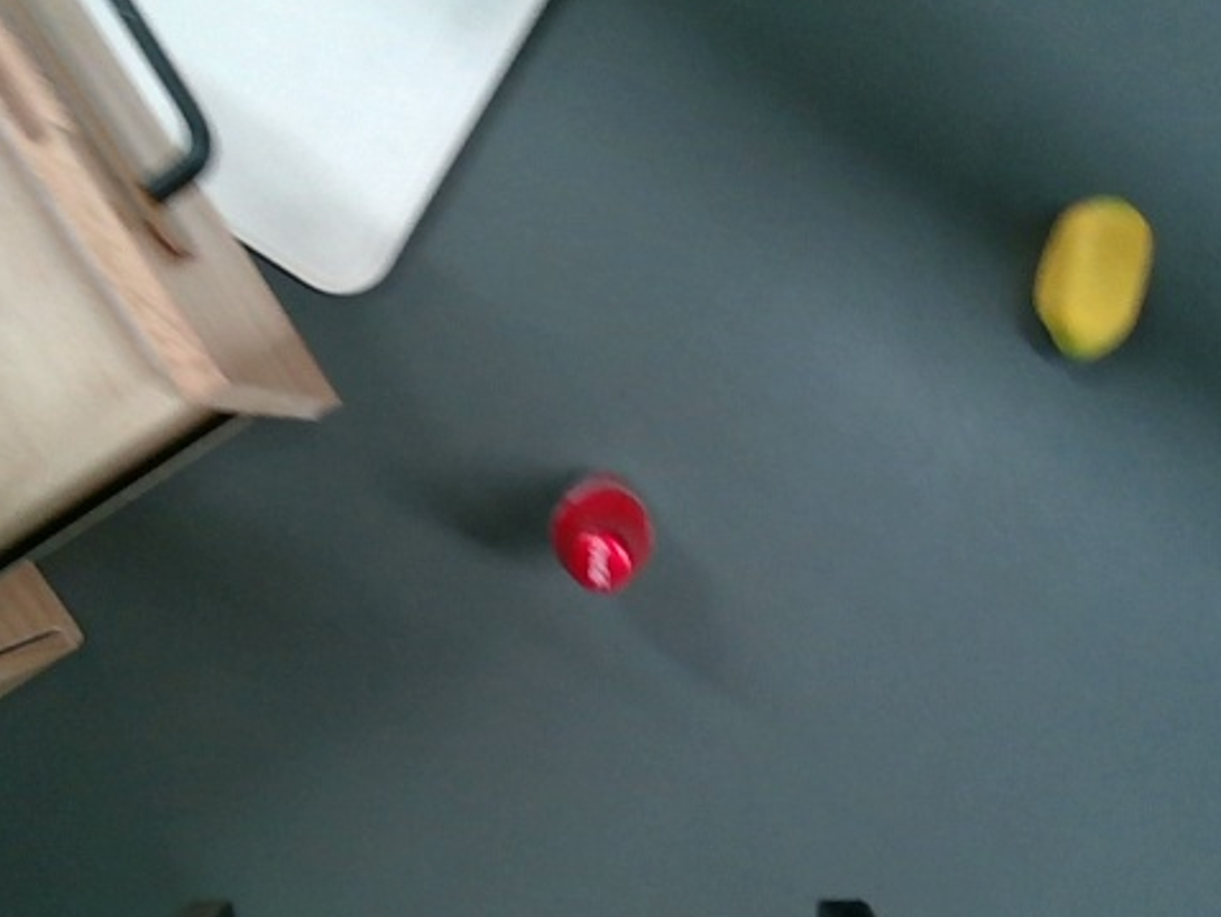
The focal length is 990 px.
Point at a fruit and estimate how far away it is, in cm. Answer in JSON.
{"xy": [1097, 277], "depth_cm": 55.5}
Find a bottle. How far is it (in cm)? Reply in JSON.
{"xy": [601, 535], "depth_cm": 45.5}
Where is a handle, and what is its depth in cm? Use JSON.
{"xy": [195, 131], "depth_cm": 34.0}
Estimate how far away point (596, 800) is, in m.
0.66
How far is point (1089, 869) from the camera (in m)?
0.66
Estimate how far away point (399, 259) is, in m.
0.60
